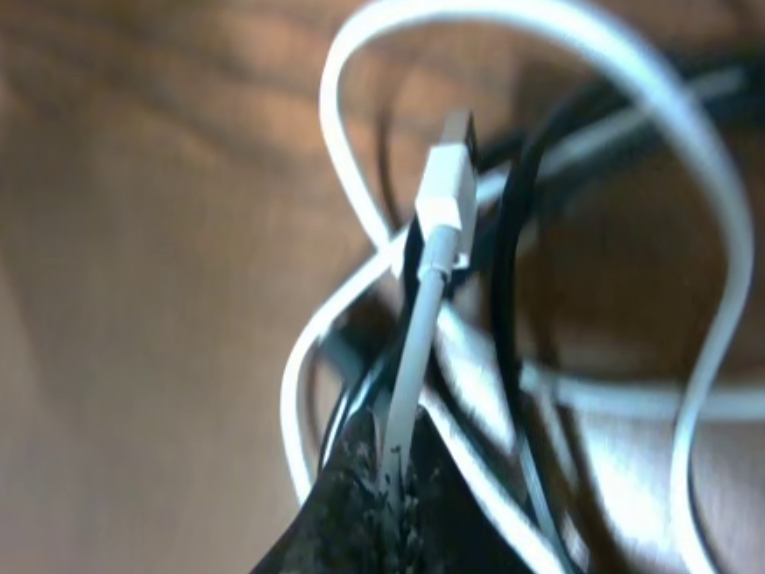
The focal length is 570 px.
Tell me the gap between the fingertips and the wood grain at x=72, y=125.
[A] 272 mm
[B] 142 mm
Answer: [B]
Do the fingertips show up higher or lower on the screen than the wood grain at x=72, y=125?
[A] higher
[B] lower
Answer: [B]
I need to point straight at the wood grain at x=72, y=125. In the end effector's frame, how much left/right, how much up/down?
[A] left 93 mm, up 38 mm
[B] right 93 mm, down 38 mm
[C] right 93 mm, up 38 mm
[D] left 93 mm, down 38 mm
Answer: [A]
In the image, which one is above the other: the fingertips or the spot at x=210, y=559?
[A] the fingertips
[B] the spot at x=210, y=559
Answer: [A]
